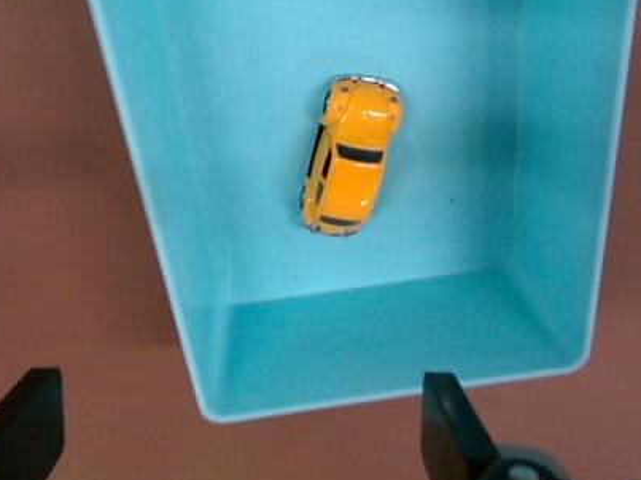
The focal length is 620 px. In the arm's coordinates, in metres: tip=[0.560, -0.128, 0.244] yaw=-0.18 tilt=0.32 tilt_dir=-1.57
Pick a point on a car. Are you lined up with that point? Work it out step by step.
Car: pixel (365, 105)
Going straight down, the gripper lands at: (242, 92)
Error right in the image ≈ 0.074 m
Error up in the image ≈ -0.003 m
Image right, in the arm's axes = (cos(yaw), sin(yaw)) = (cos(-0.18), sin(-0.18)) = (0.984, -0.179)
Image up, in the arm's axes = (-sin(yaw), cos(yaw)) = (0.179, 0.984)
Move = error right × image right + error up × image up = 0.074 × (0.984, -0.179) + (-0.003) × (0.179, 0.984) = (0.072, -0.016) m
New position = tip + move = (0.560, -0.128) + (0.072, -0.016) = (0.632, -0.144) m
Length of the move = √(0.072² + (-0.016)²) = 0.074 m
Lined up (within 0.02 m)? 0.074 ≥ 0.02, so no
